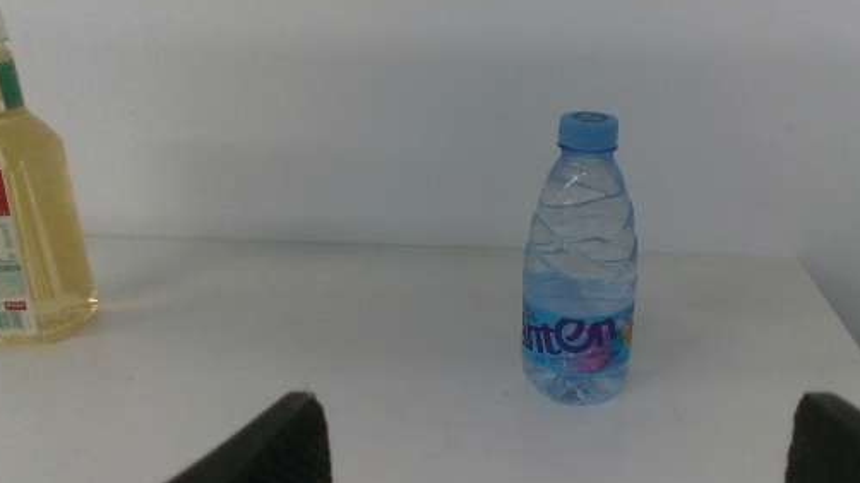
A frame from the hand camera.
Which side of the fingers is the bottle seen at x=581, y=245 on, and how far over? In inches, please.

right by 1.0 inches

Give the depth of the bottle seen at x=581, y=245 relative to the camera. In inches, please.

16.8 inches

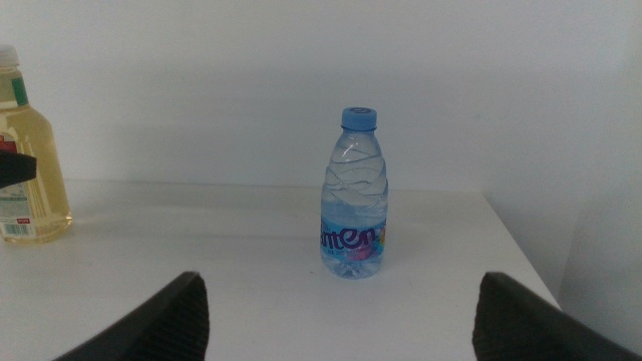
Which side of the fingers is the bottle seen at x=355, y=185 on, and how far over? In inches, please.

right by 1.0 inches

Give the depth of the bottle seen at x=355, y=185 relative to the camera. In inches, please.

16.9 inches

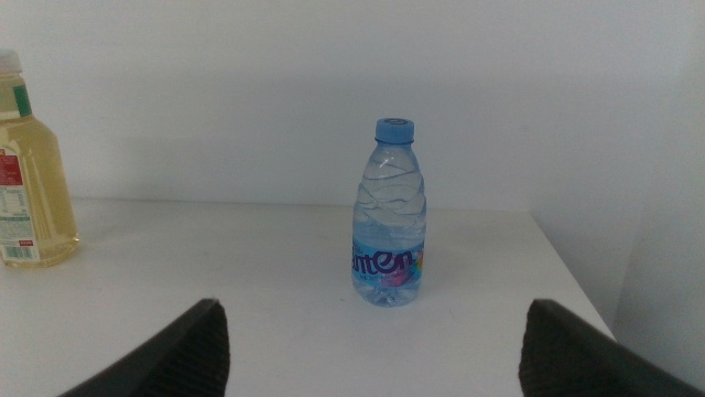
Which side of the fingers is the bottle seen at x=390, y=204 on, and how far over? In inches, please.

right by 1.0 inches

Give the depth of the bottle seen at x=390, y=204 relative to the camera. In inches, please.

16.8 inches

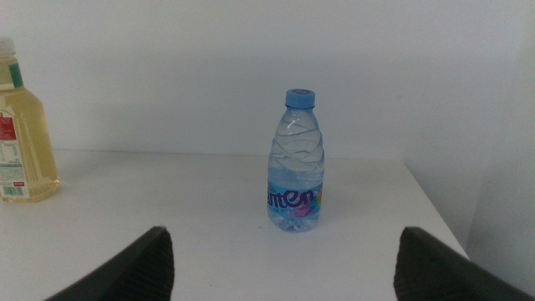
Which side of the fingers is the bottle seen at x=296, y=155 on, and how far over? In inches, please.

right by 1.0 inches

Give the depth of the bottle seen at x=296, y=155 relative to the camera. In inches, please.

16.8 inches

